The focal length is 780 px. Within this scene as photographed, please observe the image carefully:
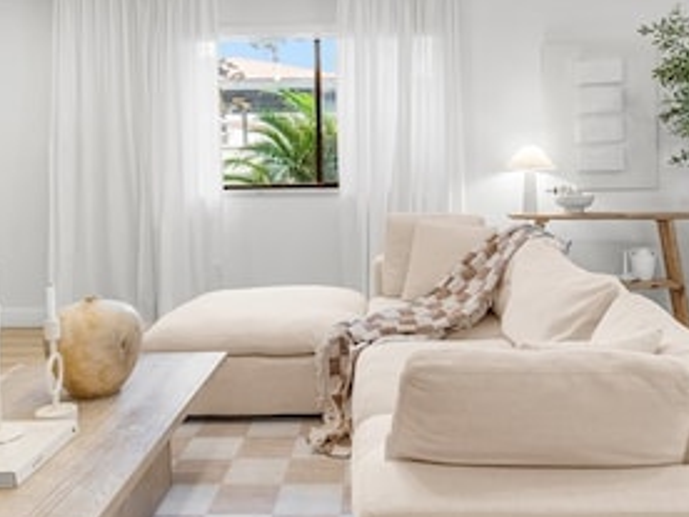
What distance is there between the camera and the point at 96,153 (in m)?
5.47

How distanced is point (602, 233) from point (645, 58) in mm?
1241

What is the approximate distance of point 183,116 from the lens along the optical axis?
5359mm

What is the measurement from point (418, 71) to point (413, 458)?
4.03 m

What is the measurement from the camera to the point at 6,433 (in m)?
2.19

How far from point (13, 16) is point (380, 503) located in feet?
17.3

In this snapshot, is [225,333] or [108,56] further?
[108,56]

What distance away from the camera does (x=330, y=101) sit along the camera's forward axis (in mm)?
5694

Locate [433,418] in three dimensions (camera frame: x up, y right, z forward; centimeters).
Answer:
(-29, 17, 152)

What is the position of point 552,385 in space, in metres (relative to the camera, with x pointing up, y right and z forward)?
(-0.23, 0.39, 1.49)

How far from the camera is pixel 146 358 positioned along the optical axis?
10.3 feet

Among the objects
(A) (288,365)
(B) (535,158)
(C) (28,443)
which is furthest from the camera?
(B) (535,158)

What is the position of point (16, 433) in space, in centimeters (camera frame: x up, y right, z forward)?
(-46, -88, 220)

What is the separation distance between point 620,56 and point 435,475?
4.52 metres

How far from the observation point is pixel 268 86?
575 cm

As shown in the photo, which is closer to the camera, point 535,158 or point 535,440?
point 535,440

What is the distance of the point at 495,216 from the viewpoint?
5496 millimetres

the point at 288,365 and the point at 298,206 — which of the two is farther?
the point at 298,206

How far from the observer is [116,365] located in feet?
8.56

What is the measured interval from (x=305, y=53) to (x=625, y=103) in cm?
230

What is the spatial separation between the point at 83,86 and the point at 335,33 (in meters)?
1.80

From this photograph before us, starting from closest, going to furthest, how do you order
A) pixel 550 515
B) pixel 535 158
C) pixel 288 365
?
pixel 550 515 → pixel 288 365 → pixel 535 158

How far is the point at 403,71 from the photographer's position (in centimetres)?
522
